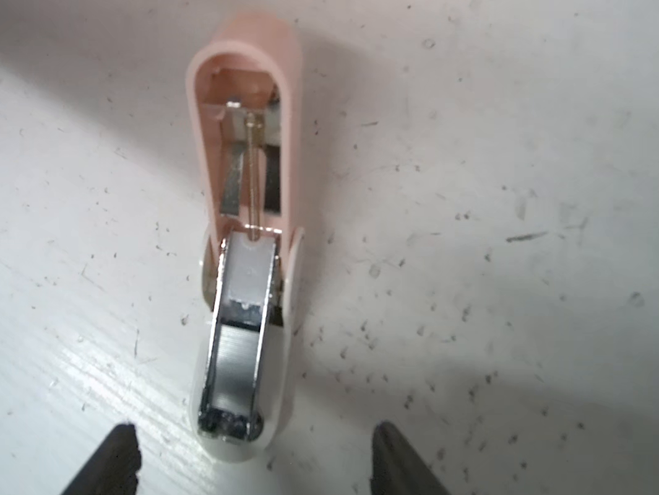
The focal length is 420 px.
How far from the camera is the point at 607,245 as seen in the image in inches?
5.48

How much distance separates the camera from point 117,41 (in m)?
0.147

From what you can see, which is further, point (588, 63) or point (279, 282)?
point (588, 63)

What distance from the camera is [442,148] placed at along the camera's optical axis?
0.142 metres

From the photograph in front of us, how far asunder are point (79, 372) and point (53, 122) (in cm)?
8.9

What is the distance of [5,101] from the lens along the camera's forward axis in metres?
0.144

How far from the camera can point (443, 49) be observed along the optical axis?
14.6 centimetres

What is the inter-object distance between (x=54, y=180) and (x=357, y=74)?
4.63 inches

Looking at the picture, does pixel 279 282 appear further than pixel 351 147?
No

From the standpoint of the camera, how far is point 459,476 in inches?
5.18

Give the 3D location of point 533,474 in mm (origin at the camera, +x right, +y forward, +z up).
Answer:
(53, 132, -57)

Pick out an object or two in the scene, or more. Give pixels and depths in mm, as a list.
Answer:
- stapler [245,259]: 116 mm

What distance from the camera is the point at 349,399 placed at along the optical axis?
13.3cm

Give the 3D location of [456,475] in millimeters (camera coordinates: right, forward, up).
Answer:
(34, 132, -59)

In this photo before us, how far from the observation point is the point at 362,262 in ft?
0.453

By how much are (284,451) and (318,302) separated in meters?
0.043

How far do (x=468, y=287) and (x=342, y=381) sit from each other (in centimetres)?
4.7
